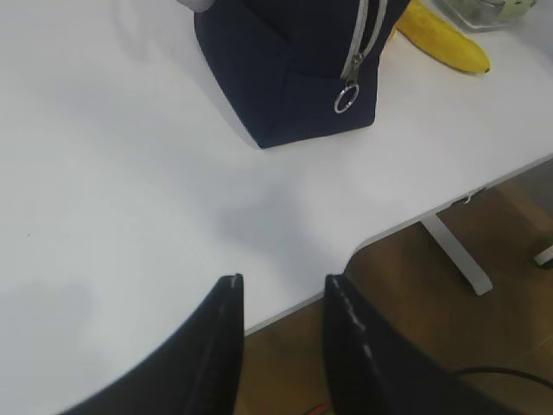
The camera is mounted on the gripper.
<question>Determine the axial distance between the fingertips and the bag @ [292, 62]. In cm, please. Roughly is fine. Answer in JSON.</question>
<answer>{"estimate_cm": 27}</answer>
